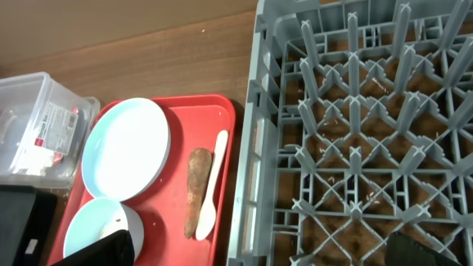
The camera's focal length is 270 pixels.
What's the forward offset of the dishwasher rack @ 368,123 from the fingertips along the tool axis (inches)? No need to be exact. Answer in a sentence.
Counting only the direction the gripper points, the dishwasher rack @ 368,123 is ahead of the jaw tips by 10 in.
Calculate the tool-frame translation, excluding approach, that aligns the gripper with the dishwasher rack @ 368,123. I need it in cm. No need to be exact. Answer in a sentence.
Aligning the claw with the dishwasher rack @ 368,123 in the gripper's frame takes 14 cm right and 4 cm down.
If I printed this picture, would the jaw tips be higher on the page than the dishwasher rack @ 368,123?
No.
